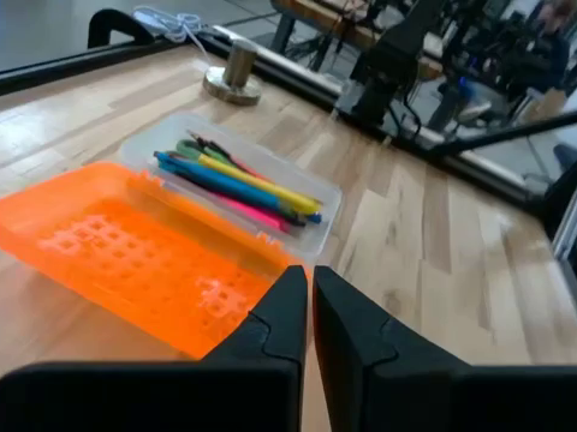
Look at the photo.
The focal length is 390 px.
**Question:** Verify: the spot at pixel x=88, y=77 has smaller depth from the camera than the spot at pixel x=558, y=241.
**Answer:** yes

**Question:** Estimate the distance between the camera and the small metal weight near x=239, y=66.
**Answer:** about 62.7 cm

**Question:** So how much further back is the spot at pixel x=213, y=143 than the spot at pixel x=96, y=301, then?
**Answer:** about 21.0 cm

